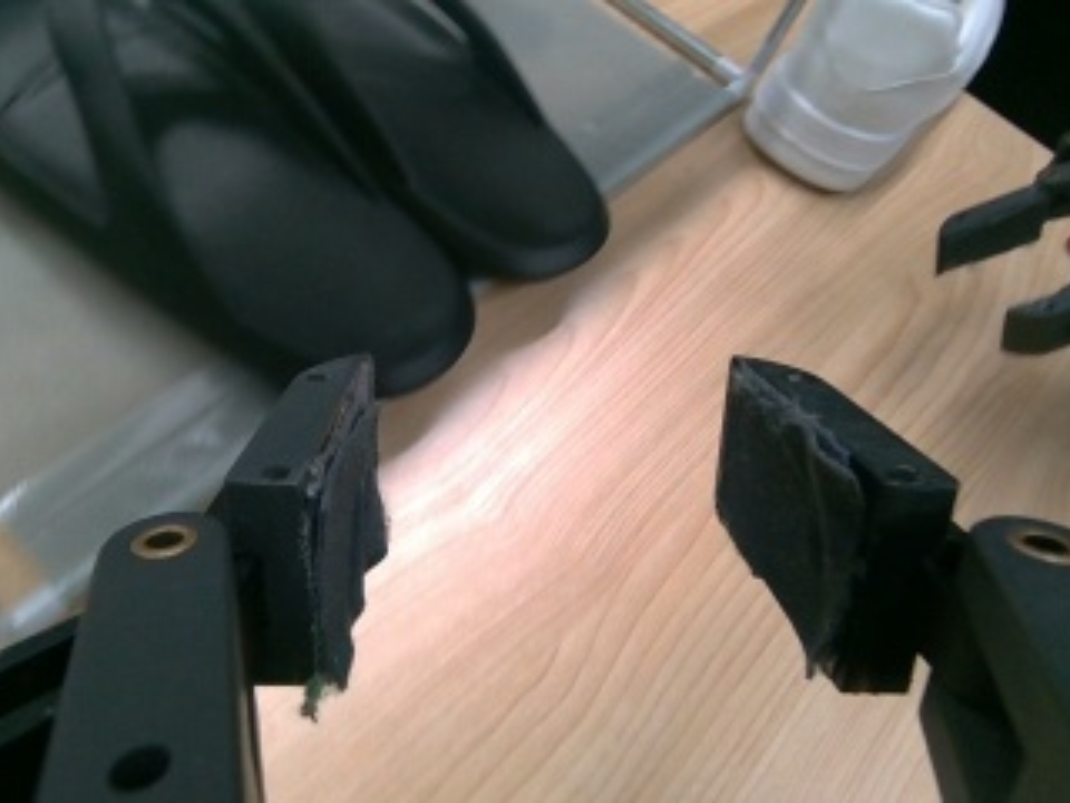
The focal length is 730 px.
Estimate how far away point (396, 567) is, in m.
0.261
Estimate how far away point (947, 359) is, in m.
0.366
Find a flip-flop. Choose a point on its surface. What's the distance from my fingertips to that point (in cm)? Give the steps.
Where the fingertips would meet: at (543, 414), depth ~ 11.2 cm
Flip-flop: at (309, 276), depth ~ 27.0 cm
Forward = object depth - fingertip depth = 27.0 - 11.2 = 15.8 cm
Right of the fingertips ~ -7.3 cm
Down from the fingertips ~ -4.9 cm
Straight-line distance = sqrt(forward**2 + right**2 + down**2) = sqrt(15.8**2 + (-7.3)**2 + (-4.9)**2) = 18.1 cm
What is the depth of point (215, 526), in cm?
7.3
